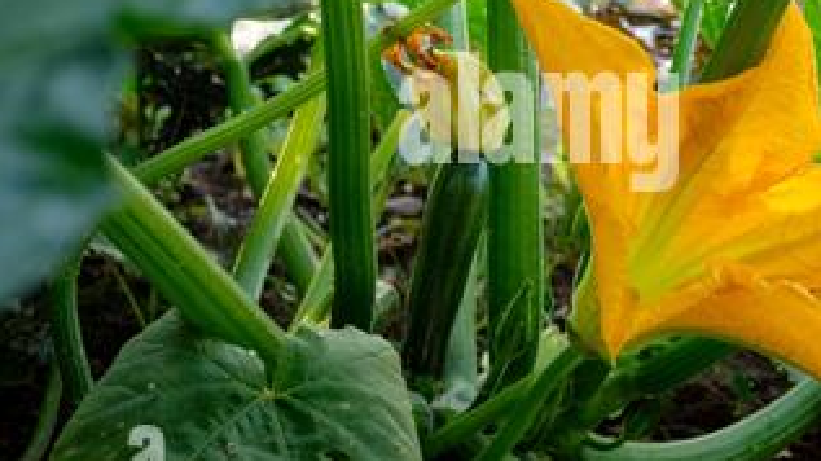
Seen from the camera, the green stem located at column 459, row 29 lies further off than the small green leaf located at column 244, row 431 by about 19.6 cm.
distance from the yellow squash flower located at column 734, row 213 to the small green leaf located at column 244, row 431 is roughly 17.6 cm
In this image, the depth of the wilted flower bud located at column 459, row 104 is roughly 90.7 cm.
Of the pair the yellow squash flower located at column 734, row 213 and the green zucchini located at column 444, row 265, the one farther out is the green zucchini.
